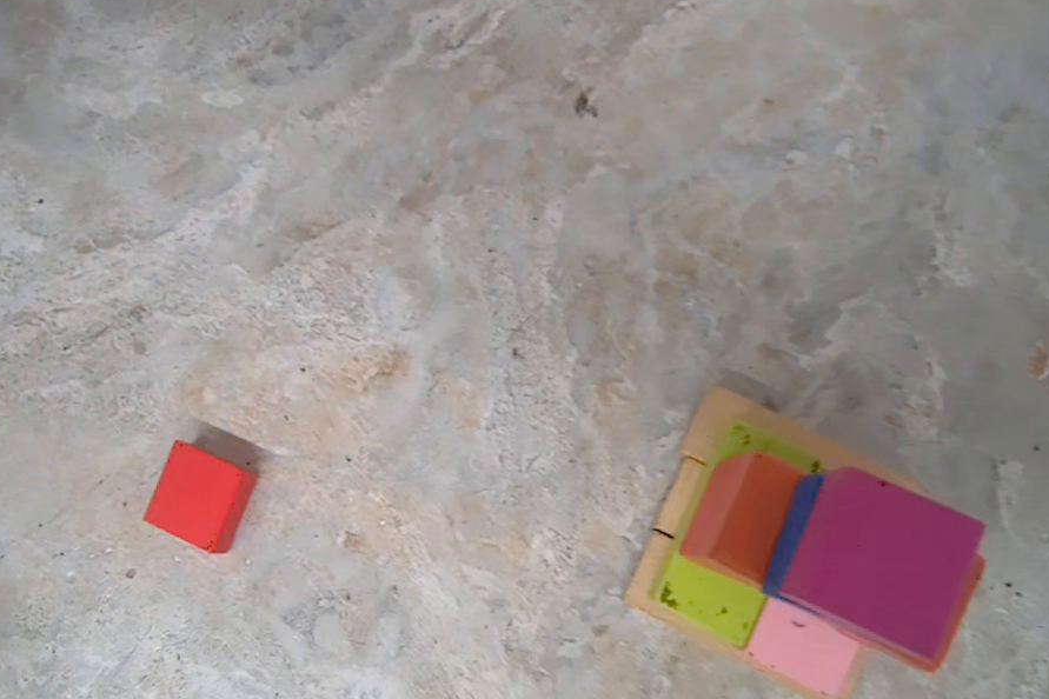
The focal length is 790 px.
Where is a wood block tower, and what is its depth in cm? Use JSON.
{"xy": [798, 558], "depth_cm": 18.1}
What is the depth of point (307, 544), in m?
0.29
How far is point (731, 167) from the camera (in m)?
0.29
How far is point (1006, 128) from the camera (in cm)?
27.4
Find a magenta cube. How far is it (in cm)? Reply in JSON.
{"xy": [887, 564], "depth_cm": 17.1}
